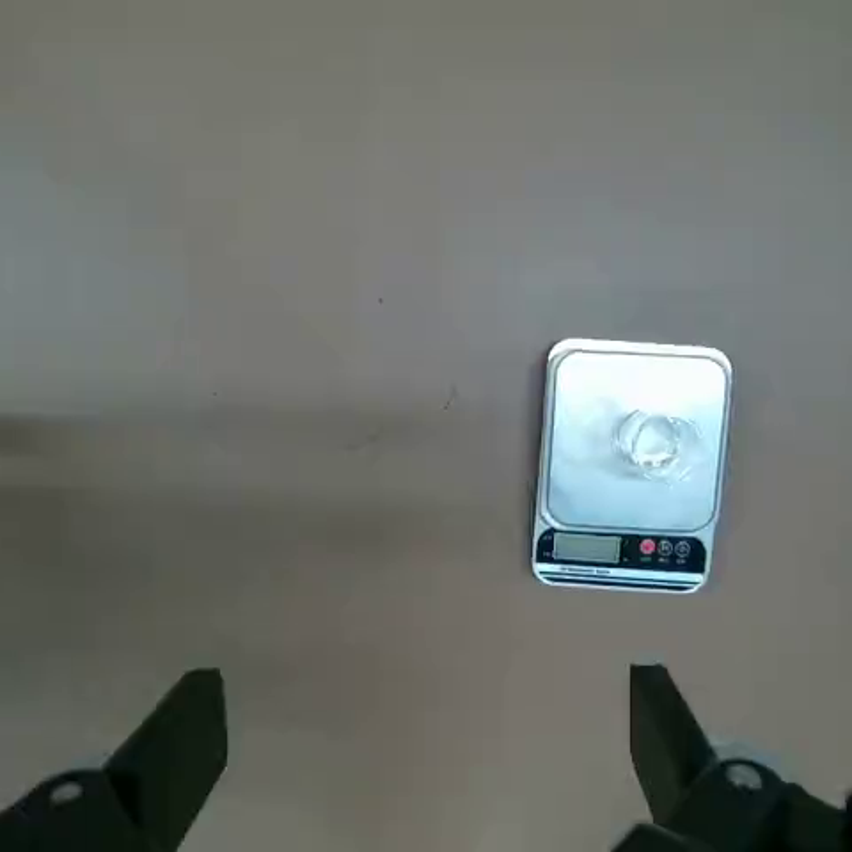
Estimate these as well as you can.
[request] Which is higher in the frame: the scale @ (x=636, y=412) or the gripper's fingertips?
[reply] The scale @ (x=636, y=412)
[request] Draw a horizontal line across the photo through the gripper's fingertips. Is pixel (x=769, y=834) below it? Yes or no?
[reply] Yes
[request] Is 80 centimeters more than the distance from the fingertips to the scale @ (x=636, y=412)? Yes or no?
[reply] Yes
